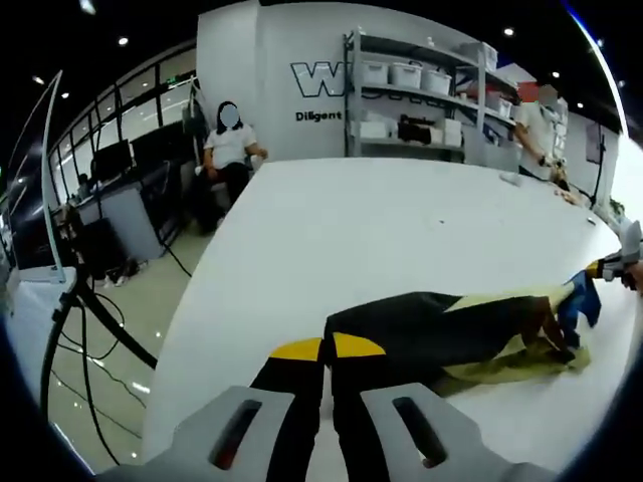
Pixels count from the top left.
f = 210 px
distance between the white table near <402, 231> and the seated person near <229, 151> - 177.9 cm
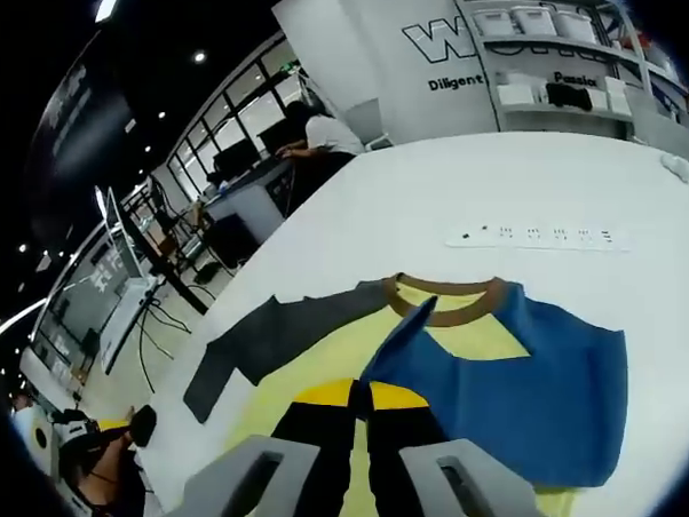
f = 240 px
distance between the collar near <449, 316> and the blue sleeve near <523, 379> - 10.3 cm
